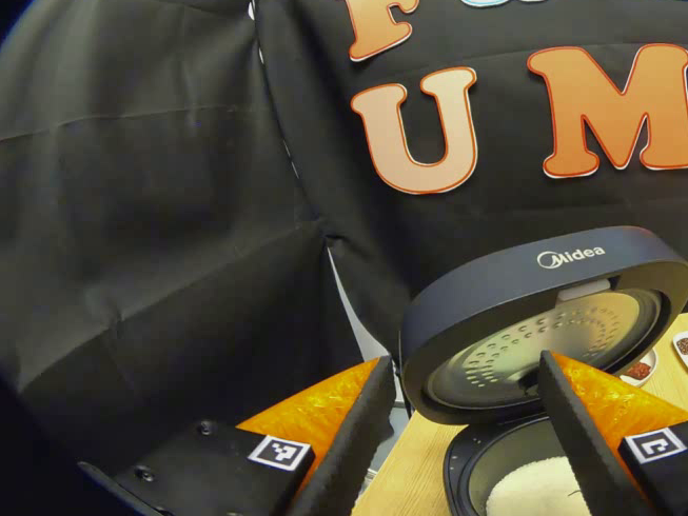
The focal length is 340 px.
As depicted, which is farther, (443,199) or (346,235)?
(346,235)

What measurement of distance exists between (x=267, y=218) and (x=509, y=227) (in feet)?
1.988

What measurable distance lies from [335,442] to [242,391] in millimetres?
724

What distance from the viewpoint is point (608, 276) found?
0.135 metres

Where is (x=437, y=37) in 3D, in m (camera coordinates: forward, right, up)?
(0.618, 0.180, 0.593)

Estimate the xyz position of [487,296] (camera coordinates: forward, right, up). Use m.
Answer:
(0.161, 0.072, -0.024)

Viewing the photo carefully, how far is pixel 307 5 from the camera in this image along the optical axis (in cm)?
78.3

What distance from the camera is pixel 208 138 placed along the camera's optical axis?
72.5 centimetres

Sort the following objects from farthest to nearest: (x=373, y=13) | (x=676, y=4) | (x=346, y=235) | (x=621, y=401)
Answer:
(x=346, y=235), (x=373, y=13), (x=676, y=4), (x=621, y=401)

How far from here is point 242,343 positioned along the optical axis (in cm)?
73.7

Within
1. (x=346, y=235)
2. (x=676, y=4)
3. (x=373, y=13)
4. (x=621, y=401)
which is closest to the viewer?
(x=621, y=401)

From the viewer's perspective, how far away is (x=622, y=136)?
18.17 inches

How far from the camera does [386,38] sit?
0.694 meters

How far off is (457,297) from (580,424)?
10.5 centimetres

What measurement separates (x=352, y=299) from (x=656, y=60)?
1.151 meters

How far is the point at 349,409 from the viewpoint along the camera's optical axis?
11.5 centimetres

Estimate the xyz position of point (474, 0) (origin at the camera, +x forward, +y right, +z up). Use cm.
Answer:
(52.5, 24.5, 68.3)

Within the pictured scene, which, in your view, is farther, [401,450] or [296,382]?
[296,382]

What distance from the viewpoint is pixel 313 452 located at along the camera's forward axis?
0.087 metres

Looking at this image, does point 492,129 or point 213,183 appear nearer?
point 492,129

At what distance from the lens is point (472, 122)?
65.4 cm

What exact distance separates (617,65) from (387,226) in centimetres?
77.5

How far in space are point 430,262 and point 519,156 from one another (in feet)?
1.306
